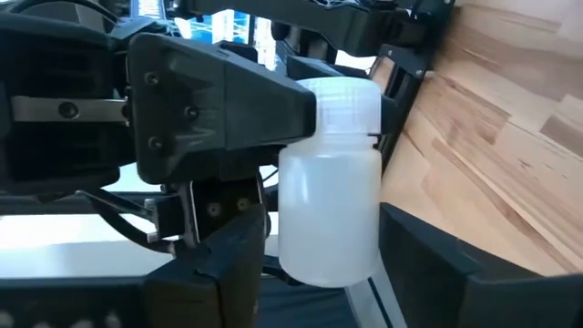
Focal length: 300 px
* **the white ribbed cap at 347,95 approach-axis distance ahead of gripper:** 6 mm
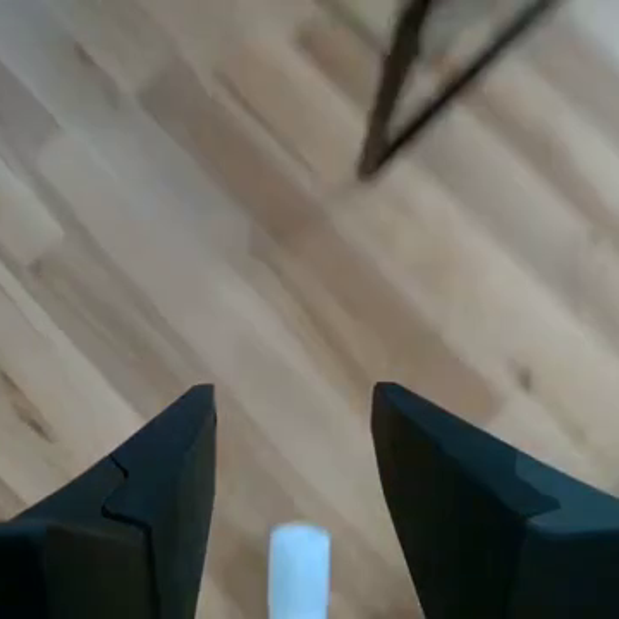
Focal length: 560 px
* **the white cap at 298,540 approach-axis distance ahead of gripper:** 159 mm
